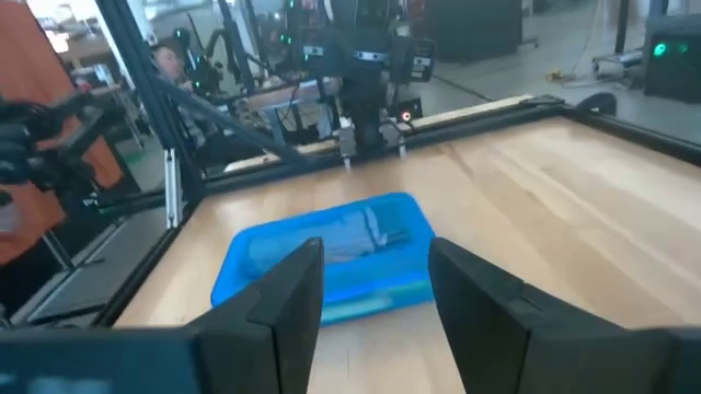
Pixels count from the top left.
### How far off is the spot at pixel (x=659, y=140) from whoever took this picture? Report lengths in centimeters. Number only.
47.7

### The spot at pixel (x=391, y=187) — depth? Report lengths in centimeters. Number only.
56.7

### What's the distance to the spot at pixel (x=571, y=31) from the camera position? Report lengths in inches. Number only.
150.5

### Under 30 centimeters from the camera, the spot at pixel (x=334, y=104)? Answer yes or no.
No.

